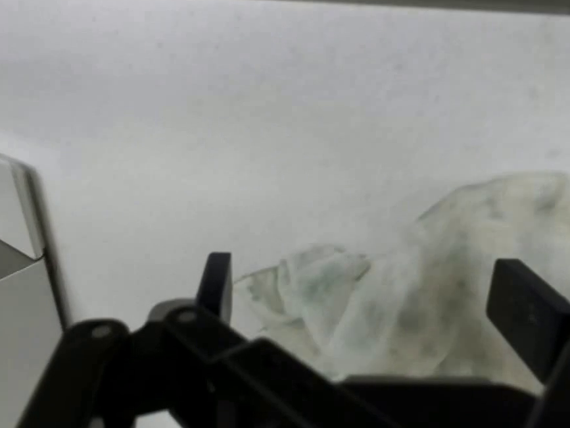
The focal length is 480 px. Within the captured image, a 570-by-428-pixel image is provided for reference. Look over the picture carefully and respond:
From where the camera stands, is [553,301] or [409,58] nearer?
[553,301]

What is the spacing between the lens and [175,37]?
289 mm

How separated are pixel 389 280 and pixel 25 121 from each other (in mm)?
360

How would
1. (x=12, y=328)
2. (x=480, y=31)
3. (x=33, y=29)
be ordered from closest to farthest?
(x=480, y=31) < (x=33, y=29) < (x=12, y=328)

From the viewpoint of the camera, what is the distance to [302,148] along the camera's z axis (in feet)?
0.876

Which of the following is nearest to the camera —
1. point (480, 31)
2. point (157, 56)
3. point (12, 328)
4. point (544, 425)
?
point (544, 425)

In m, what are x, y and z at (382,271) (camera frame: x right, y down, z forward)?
(0.048, 0.028, 0.239)

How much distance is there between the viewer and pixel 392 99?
0.228m

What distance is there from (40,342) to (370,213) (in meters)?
0.437

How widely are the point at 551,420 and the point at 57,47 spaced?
1.267ft

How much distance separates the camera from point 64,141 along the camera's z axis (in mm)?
404

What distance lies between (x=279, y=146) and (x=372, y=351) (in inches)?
4.83

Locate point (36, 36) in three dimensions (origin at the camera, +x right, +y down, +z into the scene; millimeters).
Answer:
(-191, -136, 368)

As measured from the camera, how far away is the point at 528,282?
0.140 meters

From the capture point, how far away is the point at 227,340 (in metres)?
0.104

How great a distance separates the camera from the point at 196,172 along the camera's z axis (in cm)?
32.4

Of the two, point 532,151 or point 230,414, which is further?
point 532,151

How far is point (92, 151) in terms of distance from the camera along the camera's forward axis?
0.385 meters

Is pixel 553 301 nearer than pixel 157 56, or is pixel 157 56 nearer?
pixel 553 301

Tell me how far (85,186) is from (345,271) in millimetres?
264

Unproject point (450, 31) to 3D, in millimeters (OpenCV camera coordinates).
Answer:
(68, -75, 202)

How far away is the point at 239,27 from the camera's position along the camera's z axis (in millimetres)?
261

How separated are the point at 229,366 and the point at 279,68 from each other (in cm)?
19.7
